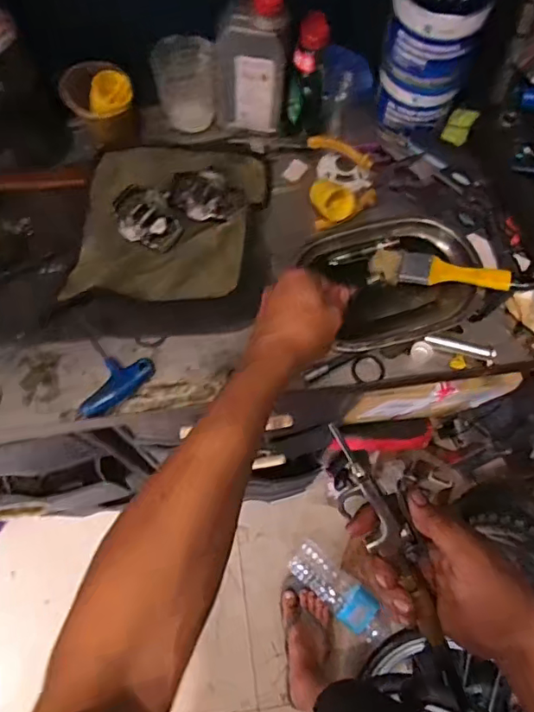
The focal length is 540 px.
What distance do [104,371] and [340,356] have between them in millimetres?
259

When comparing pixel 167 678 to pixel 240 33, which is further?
pixel 240 33

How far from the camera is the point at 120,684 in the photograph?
283 millimetres

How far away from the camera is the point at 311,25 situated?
57.6 centimetres

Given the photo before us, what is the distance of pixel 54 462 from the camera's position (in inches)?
33.90

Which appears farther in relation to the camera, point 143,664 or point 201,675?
point 201,675

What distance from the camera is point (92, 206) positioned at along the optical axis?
65.1cm

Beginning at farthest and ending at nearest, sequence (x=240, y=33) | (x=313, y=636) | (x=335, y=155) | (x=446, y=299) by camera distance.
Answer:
(x=313, y=636), (x=335, y=155), (x=446, y=299), (x=240, y=33)

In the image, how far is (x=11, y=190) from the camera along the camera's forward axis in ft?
2.176

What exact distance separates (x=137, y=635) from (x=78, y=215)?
50.2cm

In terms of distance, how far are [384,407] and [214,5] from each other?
29.59 inches

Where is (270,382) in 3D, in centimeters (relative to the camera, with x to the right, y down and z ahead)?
(0.3, 1.9, 39.5)

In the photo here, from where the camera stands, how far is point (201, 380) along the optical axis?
59.0 centimetres

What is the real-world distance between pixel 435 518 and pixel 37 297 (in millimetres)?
475

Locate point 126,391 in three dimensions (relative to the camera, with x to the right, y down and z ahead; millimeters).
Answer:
(-149, 38, 578)

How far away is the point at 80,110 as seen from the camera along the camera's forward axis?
0.610 metres

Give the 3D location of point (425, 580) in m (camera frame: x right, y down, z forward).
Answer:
(0.123, 0.174, 0.423)

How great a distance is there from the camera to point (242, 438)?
367mm

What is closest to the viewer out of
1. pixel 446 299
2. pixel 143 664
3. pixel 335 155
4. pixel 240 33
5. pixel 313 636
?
pixel 143 664

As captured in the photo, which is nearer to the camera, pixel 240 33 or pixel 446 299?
pixel 240 33

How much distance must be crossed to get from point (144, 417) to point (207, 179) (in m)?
0.346

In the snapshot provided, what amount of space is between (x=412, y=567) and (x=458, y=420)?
885mm

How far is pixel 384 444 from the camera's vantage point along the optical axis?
1303 millimetres
